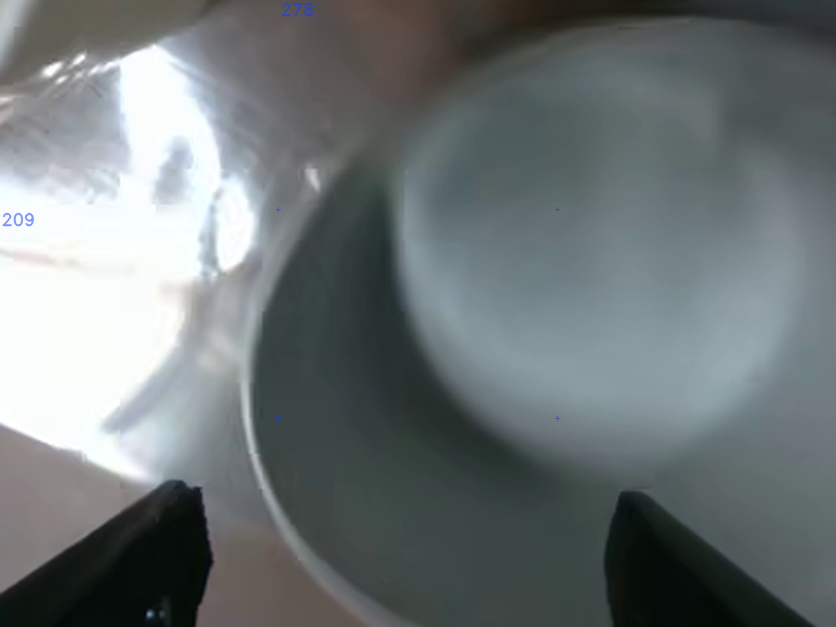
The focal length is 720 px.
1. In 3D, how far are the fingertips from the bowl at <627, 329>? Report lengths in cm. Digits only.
9.9
